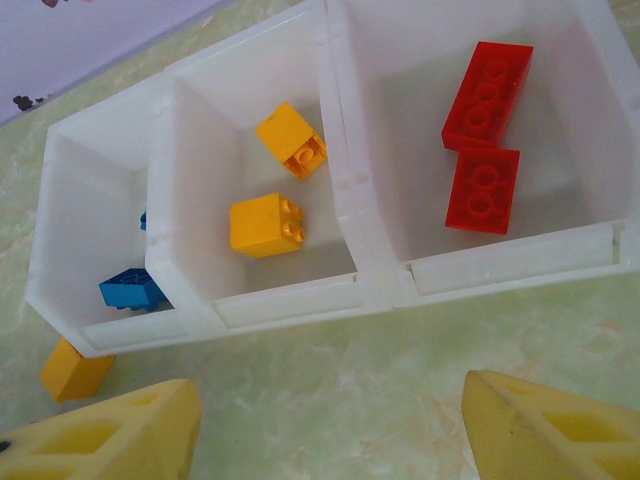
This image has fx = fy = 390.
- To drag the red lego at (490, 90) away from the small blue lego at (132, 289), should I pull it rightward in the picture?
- yes
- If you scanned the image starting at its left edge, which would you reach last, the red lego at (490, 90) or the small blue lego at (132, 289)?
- the red lego
